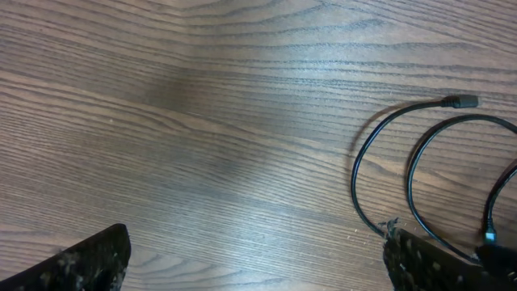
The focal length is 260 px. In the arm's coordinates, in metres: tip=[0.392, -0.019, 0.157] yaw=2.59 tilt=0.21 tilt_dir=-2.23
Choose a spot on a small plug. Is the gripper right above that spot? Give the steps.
Small plug: pixel (458, 101)
Where the gripper would land: (255, 138)
Offset right in the image: about 0.191 m
Offset up in the image: about 0.038 m
Image right, in the arm's axes = (cos(yaw), sin(yaw)) = (cos(2.59), sin(2.59)) = (-0.852, 0.524)
Image up, in the arm's axes = (-sin(yaw), cos(yaw)) = (-0.524, -0.852)
Move = offset right * image right + offset up * image up = 0.191 * (-0.852, 0.524) + 0.038 * (-0.524, -0.852) = (-0.183, 0.068) m
New position = tip + move = (0.392, -0.019) + (-0.183, 0.068) = (0.209, 0.049) m
Length of the move = sqrt((-0.183)^2 + 0.068^2) = 0.195 m
Lined up (within 0.02 m)? 0.195 >= 0.02, so no
